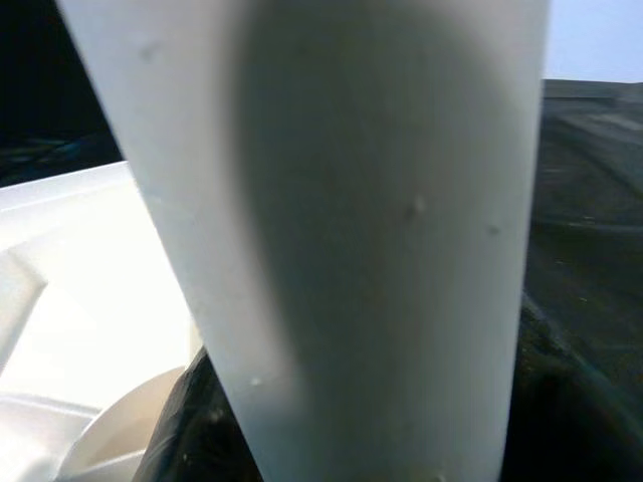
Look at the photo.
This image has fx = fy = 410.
Depth to the spot at x=411, y=357, please. Answer in centimetres. Leave out the unit.
5.7
Distance of the spot at x=212, y=37 relative to the spot at x=415, y=91, in centimetres? Leave out the unit.
2.4
distance from the spot at x=295, y=84 to the spot at x=411, y=357, in centimetres? Leave out the unit.
3.9
How far does the camera sit from the spot at x=295, y=84, in centimetres? Leave out the unit.
4.7
